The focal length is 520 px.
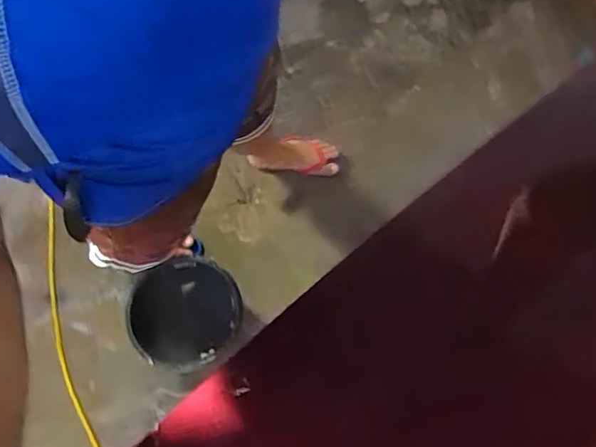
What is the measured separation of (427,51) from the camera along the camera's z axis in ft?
5.281

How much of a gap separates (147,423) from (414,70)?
49.59 inches

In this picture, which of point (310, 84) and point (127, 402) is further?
point (310, 84)

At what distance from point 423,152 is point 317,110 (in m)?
0.333

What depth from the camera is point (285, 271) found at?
1466mm

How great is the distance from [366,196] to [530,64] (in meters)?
0.665

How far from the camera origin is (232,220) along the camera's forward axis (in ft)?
4.755

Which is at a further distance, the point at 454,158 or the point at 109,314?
the point at 454,158

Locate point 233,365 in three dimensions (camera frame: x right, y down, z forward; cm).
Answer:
(-5.1, 11.0, 40.4)

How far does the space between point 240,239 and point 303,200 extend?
0.209m

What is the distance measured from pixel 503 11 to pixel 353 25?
0.462m

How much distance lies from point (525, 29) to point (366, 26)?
0.487 m

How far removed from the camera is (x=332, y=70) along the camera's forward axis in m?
1.562

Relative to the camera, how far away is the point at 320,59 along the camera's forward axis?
155.9 cm

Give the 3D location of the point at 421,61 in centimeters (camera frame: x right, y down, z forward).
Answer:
(37.1, -49.2, 160.5)

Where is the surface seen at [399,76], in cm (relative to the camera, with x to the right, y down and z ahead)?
(30.3, -44.4, 159.3)

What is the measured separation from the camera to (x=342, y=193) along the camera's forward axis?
56.58 inches

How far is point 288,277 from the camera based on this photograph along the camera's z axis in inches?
57.63

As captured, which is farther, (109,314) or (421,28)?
(421,28)

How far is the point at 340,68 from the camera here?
1568 mm

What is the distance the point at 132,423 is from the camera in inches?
51.87
